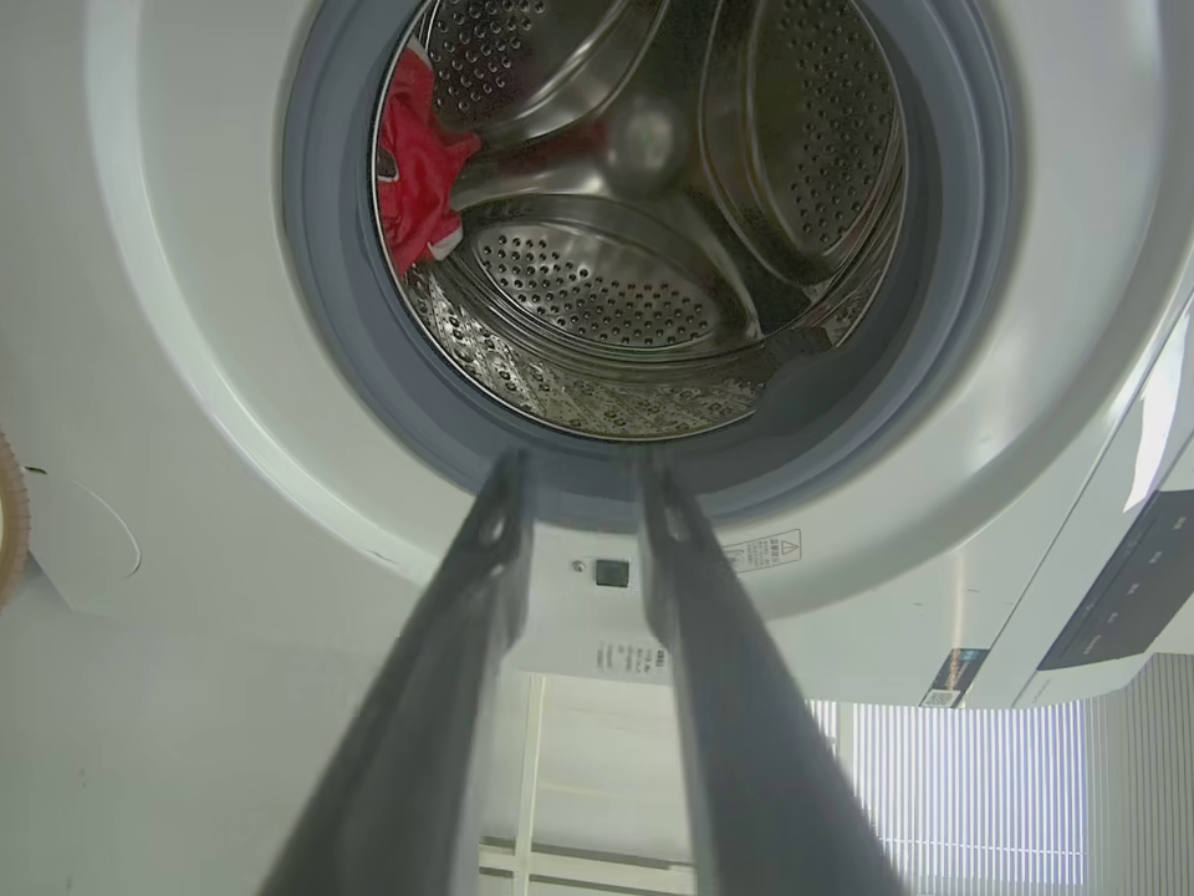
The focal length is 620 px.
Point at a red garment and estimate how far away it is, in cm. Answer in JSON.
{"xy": [429, 151], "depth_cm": 44.6}
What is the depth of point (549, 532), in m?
0.406
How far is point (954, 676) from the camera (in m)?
0.415
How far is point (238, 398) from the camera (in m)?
0.373
